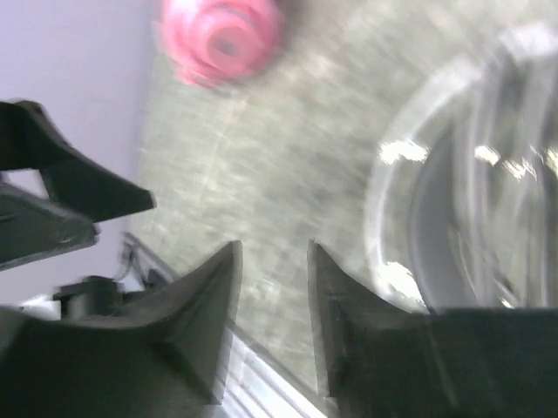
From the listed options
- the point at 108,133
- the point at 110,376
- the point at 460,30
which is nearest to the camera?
the point at 110,376

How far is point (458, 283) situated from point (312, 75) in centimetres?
22.5

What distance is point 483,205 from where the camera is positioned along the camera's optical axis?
205 mm

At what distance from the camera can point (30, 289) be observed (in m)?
0.674

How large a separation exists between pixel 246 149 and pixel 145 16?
50.6 cm

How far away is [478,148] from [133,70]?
27.87 inches

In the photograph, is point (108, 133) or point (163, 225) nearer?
point (163, 225)

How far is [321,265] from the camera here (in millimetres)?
129

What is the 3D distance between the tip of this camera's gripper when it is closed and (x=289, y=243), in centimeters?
18.9

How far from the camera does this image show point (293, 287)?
0.329m

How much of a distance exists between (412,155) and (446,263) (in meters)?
0.078

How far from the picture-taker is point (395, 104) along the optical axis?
0.257 meters

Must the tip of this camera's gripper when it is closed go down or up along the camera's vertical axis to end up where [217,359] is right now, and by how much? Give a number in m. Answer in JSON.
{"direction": "down", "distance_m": 0.033}

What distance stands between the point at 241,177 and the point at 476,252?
10.79 inches

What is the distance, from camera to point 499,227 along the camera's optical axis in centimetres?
19.8

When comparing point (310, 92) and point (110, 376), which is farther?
point (310, 92)

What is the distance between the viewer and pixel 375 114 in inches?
10.62

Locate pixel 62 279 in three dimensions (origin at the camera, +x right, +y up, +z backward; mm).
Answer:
(-463, -151, -704)

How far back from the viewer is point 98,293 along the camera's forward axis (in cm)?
44.7

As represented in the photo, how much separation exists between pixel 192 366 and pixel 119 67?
0.757 metres

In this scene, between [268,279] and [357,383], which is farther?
[268,279]

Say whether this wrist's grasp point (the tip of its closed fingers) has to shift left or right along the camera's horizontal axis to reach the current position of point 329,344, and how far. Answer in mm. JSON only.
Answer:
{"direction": "right", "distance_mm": 19}

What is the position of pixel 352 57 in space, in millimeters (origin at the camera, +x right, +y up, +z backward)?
(57, 129, -292)

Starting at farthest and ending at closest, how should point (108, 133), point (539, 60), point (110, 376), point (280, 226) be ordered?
1. point (108, 133)
2. point (280, 226)
3. point (539, 60)
4. point (110, 376)

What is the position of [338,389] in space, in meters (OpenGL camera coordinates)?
(0.013, -0.046, -0.086)

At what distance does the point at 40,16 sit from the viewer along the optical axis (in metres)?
0.607

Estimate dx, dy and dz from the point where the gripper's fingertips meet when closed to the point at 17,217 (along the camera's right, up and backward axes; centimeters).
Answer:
(-12.3, 1.4, -1.3)
